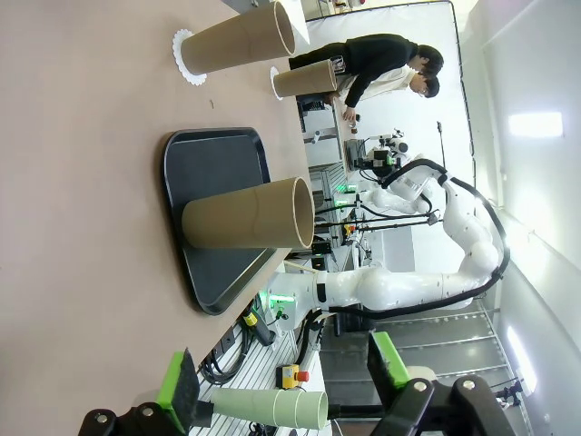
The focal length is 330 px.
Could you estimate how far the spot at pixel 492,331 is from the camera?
roughly 149.8 in

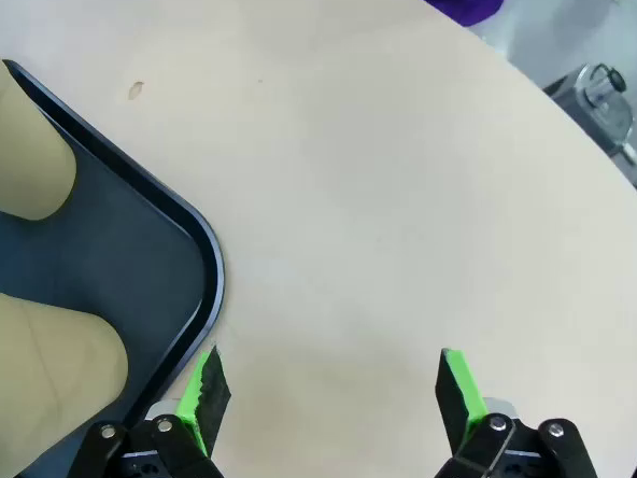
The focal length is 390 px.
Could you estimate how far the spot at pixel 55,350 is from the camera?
roughly 5.4 in

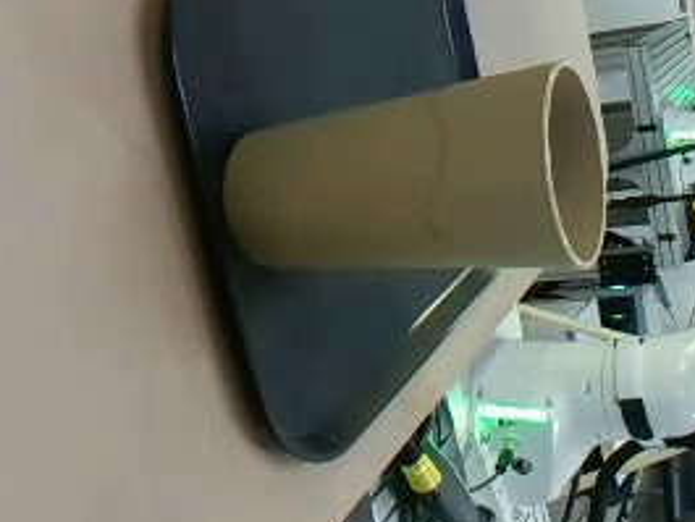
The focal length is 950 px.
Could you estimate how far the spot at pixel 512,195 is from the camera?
roughly 14.0 in

